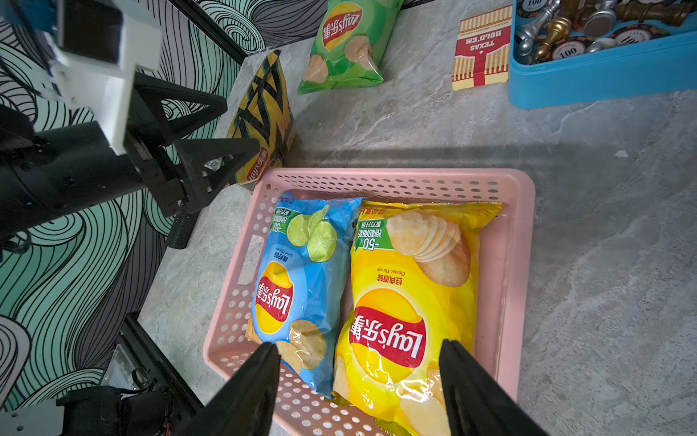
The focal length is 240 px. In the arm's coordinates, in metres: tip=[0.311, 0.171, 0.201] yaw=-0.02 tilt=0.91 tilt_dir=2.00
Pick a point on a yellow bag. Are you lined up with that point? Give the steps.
Yellow bag: pixel (415, 251)
Spot straight below the gripper: (433, 329)
Gap right in the image: about -0.011 m
Gap up in the image: about 0.063 m
Image right, in the arm's axes = (cos(yaw), sin(yaw)) = (cos(-0.02), sin(-0.02)) = (1.000, -0.020)
Image up, in the arm's axes = (-sin(yaw), cos(yaw)) = (0.020, 1.000)
Move = gap right * image right + gap up * image up = -0.011 * (1.000, -0.020) + 0.063 * (0.020, 1.000) = (-0.010, 0.063) m
Goal = tip + move = (0.311, 0.171) + (-0.010, 0.063) = (0.301, 0.234) m
Distance to move = sqrt((-0.010)^2 + 0.063^2) = 0.064 m
Lined up (within 0.02 m)? 0.064 >= 0.02, so no
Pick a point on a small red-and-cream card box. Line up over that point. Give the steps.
Small red-and-cream card box: pixel (482, 47)
Spot straight below the gripper: (433, 329)
Gap right in the image: about 0.078 m
Gap up in the image: about 0.302 m
Image right, in the arm's axes = (cos(yaw), sin(yaw)) = (cos(-0.02), sin(-0.02)) = (1.000, -0.020)
Image up, in the arm's axes = (-sin(yaw), cos(yaw)) = (0.020, 1.000)
Move = gap right * image right + gap up * image up = 0.078 * (1.000, -0.020) + 0.302 * (0.020, 1.000) = (0.084, 0.300) m
Goal = tip + move = (0.311, 0.171) + (0.084, 0.300) = (0.395, 0.471) m
Distance to move = sqrt(0.084^2 + 0.300^2) = 0.312 m
Lined up already (within 0.02 m)? 0.312 >= 0.02, so no
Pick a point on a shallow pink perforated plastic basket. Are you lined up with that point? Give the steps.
Shallow pink perforated plastic basket: pixel (303, 414)
Spot straight below the gripper: (433, 329)
Gap right in the image: about -0.128 m
Gap up in the image: about -0.076 m
Image right, in the arm's axes = (cos(yaw), sin(yaw)) = (cos(-0.02), sin(-0.02)) = (1.000, -0.020)
Image up, in the arm's axes = (-sin(yaw), cos(yaw)) = (0.020, 1.000)
Move = gap right * image right + gap up * image up = -0.128 * (1.000, -0.020) + (-0.076) * (0.020, 1.000) = (-0.130, -0.073) m
Goal = tip + move = (0.311, 0.171) + (-0.130, -0.073) = (0.181, 0.098) m
Distance to move = sqrt((-0.130)^2 + (-0.073)^2) = 0.149 m
Lined up (within 0.02 m)? 0.149 >= 0.02, so no
